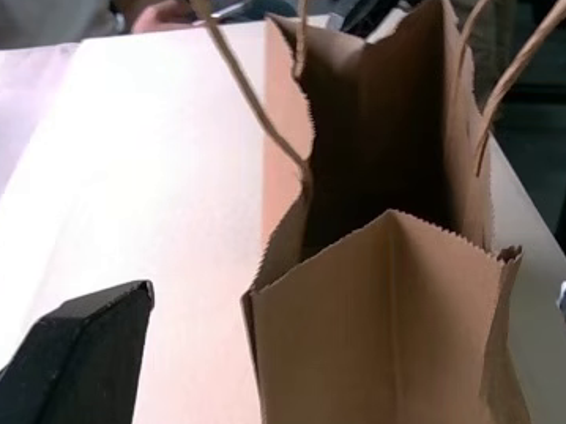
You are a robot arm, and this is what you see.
The scene depth at pixel (191, 264) is 14.6 in.
The z-distance from the camera to pixel (399, 330) is 6.9 in.
Looking at pixel (166, 207) and pixel (316, 273), the one further back is pixel (166, 207).
